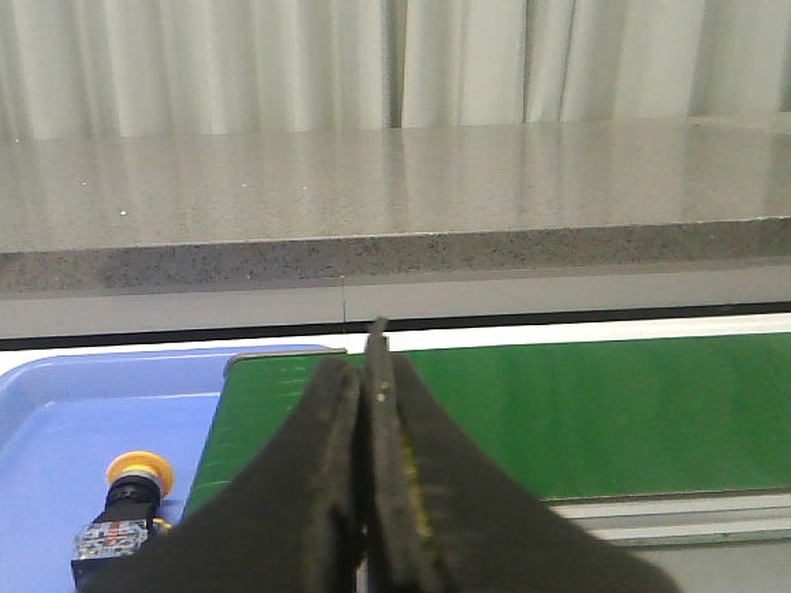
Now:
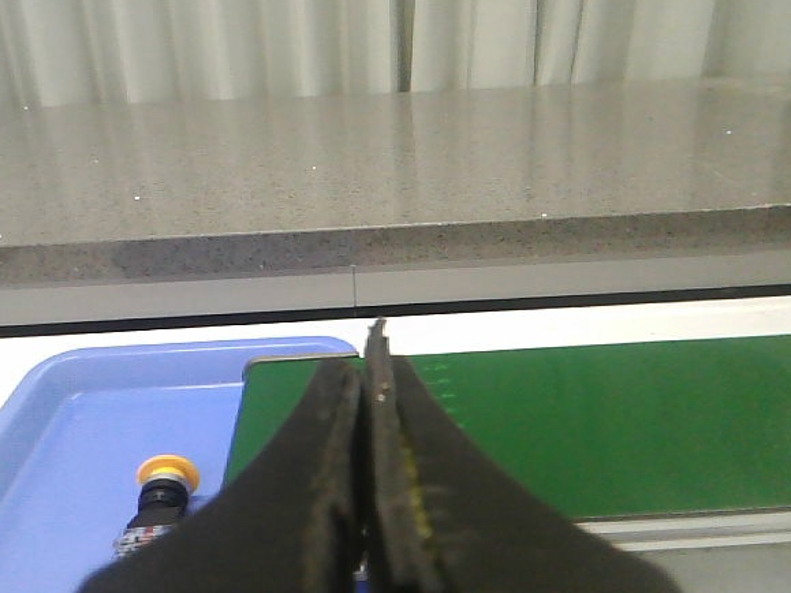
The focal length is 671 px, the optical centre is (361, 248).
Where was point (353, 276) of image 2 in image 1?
[342, 289]
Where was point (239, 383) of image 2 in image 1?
[219, 388]
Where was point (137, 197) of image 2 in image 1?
[123, 212]
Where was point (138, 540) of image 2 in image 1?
[103, 535]
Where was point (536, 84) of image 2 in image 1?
[525, 121]
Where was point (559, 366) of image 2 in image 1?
[554, 360]
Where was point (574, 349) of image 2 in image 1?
[569, 345]
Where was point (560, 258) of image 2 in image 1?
[553, 271]
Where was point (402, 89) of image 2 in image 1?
[393, 126]
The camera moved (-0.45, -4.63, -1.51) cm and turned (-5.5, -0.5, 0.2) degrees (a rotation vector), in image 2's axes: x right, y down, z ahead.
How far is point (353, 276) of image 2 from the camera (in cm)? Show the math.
Same point in image 1: (342, 289)
Lens distortion: small
Without the rotation = (342, 289) rotated by (5.5, 0.5, -0.2) degrees = (348, 225)
Shift in y = 225 − 276 = -51 px
Pixels from centre = 225 − 248 = -23 px
Depth = (focal length × move down − pixels from centre × move ahead) ÷ shift = (671 × (-4.63) − (-23) × (-1.51)) ÷ (-51) = (-3106.73 − 34.73) ÷ (-51) = -3141.46 ÷ (-51) = 61.6 cm
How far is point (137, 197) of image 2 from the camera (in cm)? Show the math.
Same point in image 1: (123, 212)
Lens distortion: small
Without the rotation = (123, 212) rotated by (5.5, 0.5, -0.2) degrees = (127, 148)
Shift in y = 148 − 197 = -49 px
Pixels from centre = 148 − 248 = -100 px
Depth = (focal length × move down − pixels from centre × move ahead) ÷ shift = (671 × (-4.63) − (-100) × (-1.51)) ÷ (-49) = (-3106.73 − 151) ÷ (-49) = -3257.73 ÷ (-49) = 66.5 cm
